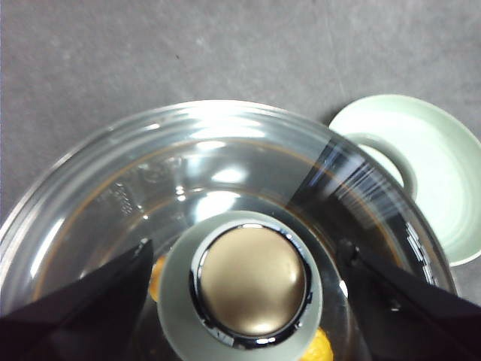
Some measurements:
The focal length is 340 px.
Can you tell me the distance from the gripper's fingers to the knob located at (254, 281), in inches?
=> Estimated at 0.5 inches.
